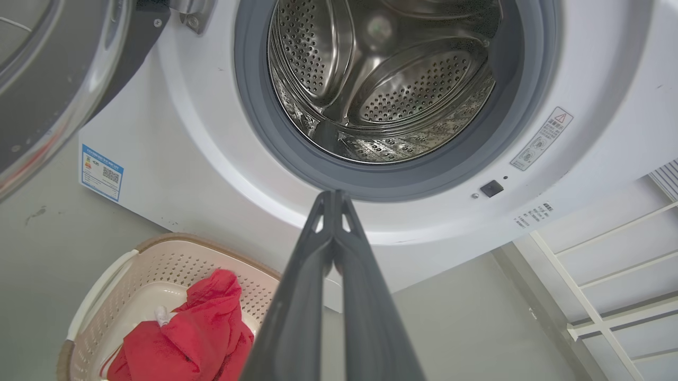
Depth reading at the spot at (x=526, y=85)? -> 26.6 centimetres
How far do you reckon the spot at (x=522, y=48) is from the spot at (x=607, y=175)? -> 19.3 centimetres
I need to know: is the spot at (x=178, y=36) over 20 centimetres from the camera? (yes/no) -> Yes
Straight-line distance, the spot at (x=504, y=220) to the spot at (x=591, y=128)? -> 15.1 centimetres
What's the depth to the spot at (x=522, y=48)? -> 25.2 centimetres
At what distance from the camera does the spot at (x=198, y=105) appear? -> 33.7 centimetres
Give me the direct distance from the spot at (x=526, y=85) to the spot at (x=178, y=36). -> 37.8 centimetres
